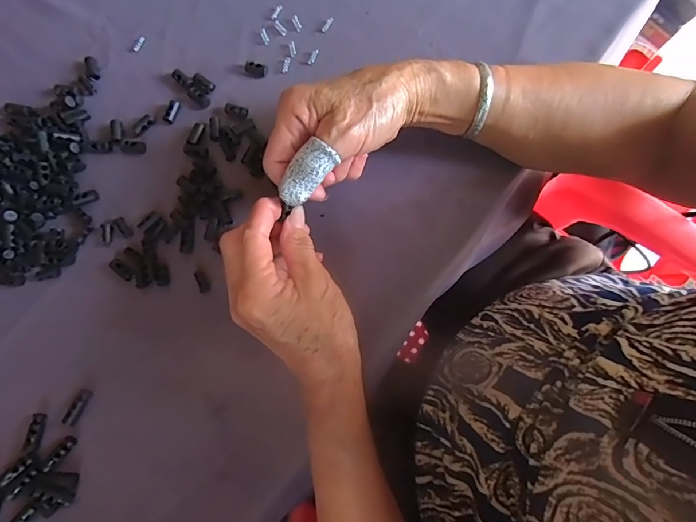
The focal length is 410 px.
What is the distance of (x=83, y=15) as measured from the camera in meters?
0.359

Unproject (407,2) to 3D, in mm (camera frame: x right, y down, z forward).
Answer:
(55, -236, 371)

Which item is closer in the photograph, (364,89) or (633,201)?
(364,89)

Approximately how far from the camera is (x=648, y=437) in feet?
0.683

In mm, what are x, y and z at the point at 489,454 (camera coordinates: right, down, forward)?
(101, 138, 289)

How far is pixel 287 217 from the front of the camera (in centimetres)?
27.8

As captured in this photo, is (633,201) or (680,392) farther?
(633,201)

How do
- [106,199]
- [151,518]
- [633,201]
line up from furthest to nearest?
[633,201] > [106,199] > [151,518]

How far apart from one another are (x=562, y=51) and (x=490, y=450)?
1.123 ft

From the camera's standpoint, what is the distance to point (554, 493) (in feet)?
0.761

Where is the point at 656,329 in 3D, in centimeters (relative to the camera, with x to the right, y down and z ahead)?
(19.3, 4.3, 25.4)

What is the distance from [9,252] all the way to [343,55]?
31.1 centimetres

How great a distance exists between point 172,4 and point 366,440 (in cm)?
40.1

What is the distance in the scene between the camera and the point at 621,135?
30.5 cm

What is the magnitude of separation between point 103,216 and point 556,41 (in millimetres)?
416

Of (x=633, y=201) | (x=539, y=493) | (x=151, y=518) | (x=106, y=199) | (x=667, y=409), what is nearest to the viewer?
(x=667, y=409)

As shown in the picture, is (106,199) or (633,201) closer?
(106,199)

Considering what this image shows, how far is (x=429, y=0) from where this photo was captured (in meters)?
0.371

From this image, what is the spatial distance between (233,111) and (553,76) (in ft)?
0.819

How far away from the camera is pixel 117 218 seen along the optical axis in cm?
32.0

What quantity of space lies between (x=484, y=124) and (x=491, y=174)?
2.11 inches

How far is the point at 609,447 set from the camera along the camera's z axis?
221 millimetres

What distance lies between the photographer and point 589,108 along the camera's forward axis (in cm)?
29.5
